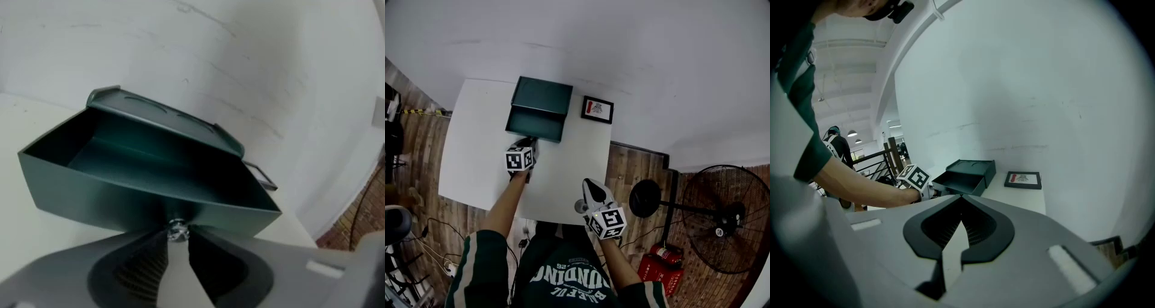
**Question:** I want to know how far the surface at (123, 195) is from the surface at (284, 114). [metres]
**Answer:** 0.468m

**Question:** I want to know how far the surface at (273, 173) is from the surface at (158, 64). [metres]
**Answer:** 0.528m

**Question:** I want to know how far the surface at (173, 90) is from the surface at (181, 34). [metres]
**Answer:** 0.118m

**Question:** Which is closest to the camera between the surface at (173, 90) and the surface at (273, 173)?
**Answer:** the surface at (173, 90)

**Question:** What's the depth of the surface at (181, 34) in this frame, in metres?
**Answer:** 0.226m

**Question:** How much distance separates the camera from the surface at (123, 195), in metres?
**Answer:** 0.095m

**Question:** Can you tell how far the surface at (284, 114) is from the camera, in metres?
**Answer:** 0.385m

